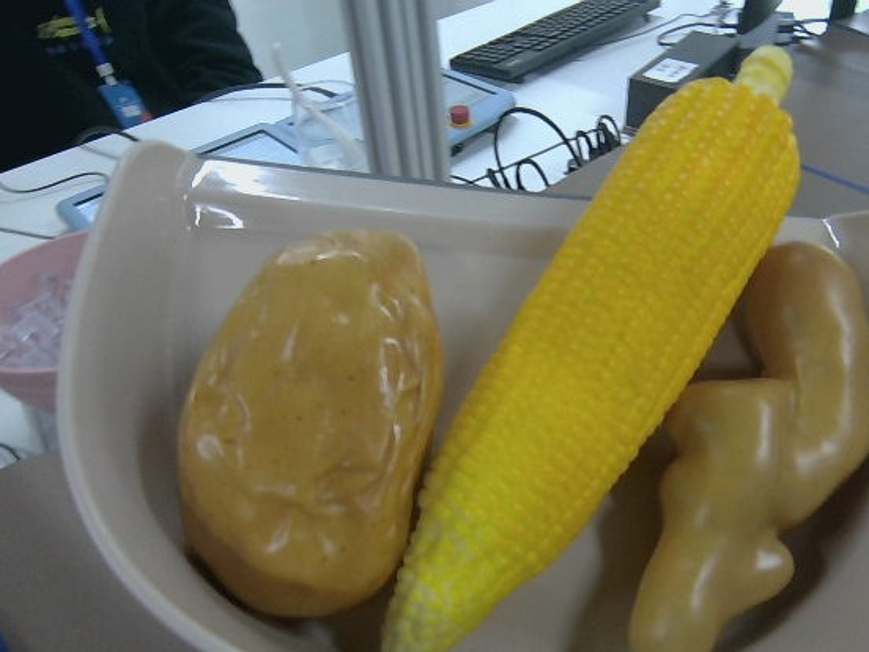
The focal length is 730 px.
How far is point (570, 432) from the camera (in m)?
0.182
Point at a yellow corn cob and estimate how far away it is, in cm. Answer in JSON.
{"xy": [632, 303], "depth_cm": 19.3}
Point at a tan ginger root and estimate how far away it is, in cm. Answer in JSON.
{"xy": [767, 444], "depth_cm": 19.7}
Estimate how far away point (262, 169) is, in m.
0.238
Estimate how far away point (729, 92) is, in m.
0.221
